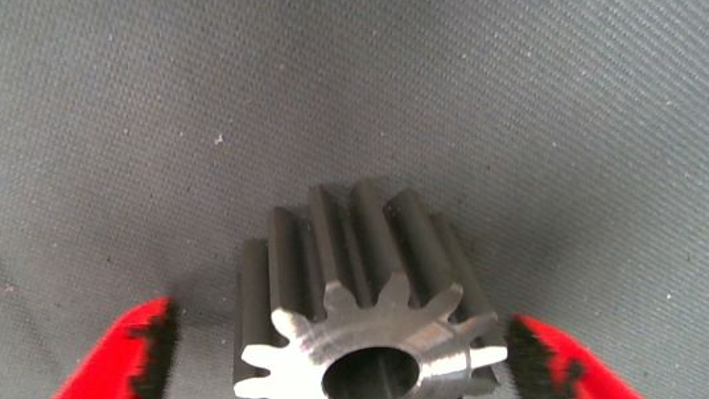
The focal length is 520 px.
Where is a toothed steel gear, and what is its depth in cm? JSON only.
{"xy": [367, 321], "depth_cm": 7.3}
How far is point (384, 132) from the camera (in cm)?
8.2
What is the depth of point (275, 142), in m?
0.08
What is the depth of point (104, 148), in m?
0.08
